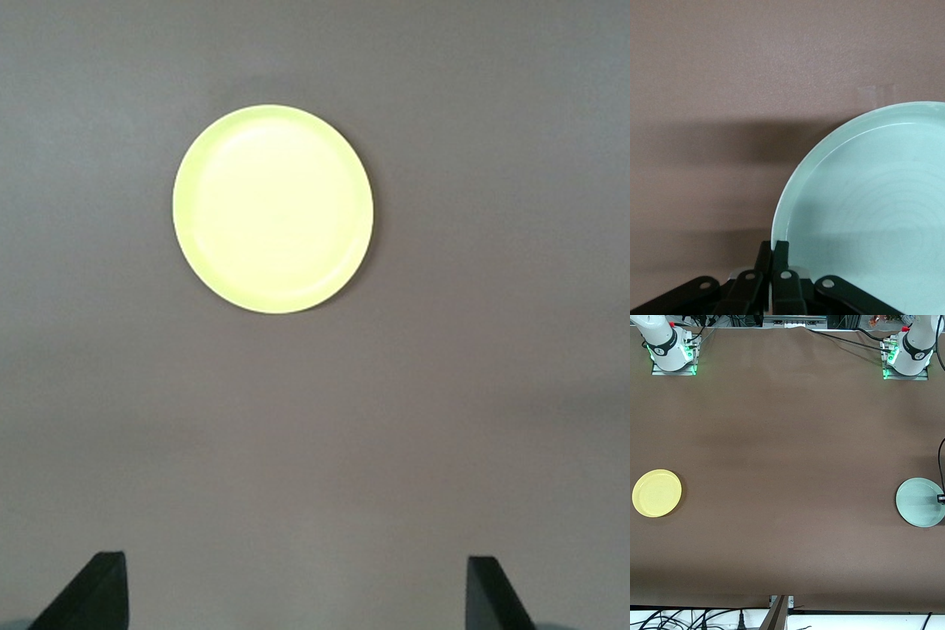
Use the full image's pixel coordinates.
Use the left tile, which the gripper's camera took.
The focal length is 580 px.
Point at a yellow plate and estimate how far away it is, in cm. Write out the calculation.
Pixel: (275, 208)
Opposite edges: (199, 135), (346, 282)
Size in pixels = √((346 − 199)² + (282 − 135)²) = 208 px
True size ≈ 18.7 cm
Depth = focal length × true size / size in pixels = 580 × 18.7 / 208 = 52.1 cm
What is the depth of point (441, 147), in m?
0.516
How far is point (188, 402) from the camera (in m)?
0.609
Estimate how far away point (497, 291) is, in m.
0.548
